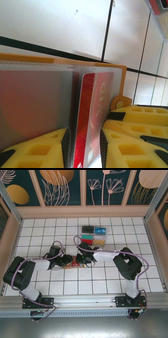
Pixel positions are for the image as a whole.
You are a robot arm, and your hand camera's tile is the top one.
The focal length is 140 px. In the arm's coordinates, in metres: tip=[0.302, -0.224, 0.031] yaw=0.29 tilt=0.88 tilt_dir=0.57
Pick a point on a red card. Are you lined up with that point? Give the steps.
Red card: pixel (85, 115)
Spot straight below the gripper: (77, 131)
Offset right in the image ≈ 0.008 m
Offset up in the image ≈ 0.009 m
Image right, in the arm's axes = (cos(yaw), sin(yaw)) = (cos(0.29), sin(0.29)) = (0.958, 0.286)
Image up, in the arm's axes = (-sin(yaw), cos(yaw)) = (-0.286, 0.958)
Move = offset right × image right + offset up × image up = 0.008 × (0.958, 0.286) + 0.009 × (-0.286, 0.958) = (0.005, 0.011) m
Target = tip + move = (0.302, -0.224) + (0.005, 0.011) = (0.307, -0.213) m
Length of the move = √(0.005² + 0.011²) = 0.012 m
Lined up (within 0.02 m)? 0.012 < 0.02, so yes
